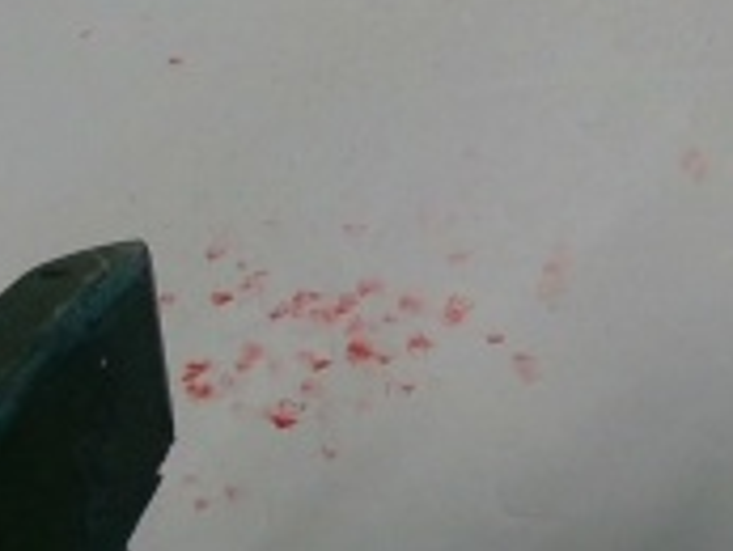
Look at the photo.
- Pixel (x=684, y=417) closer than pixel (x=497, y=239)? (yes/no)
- Yes
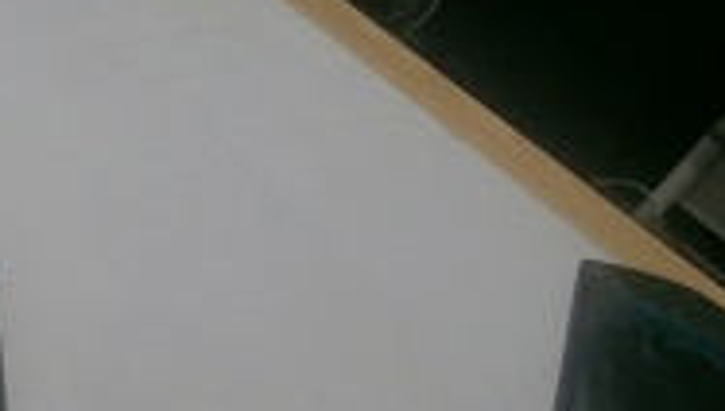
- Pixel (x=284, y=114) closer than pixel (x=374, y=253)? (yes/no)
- No
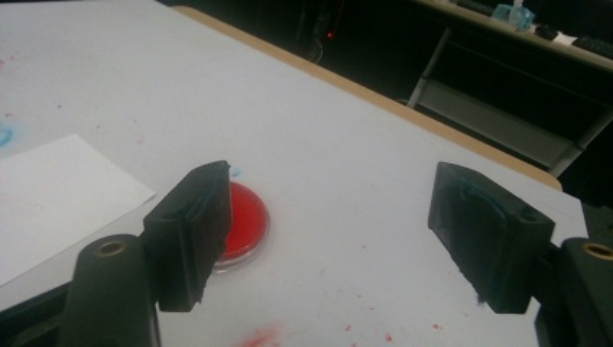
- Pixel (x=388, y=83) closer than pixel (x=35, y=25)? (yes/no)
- No
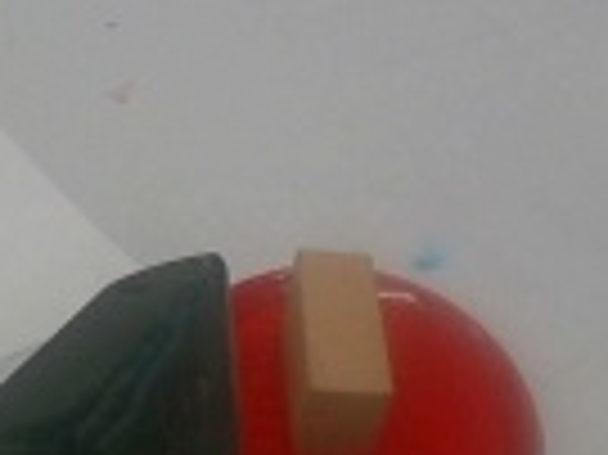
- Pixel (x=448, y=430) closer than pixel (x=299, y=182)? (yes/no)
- Yes
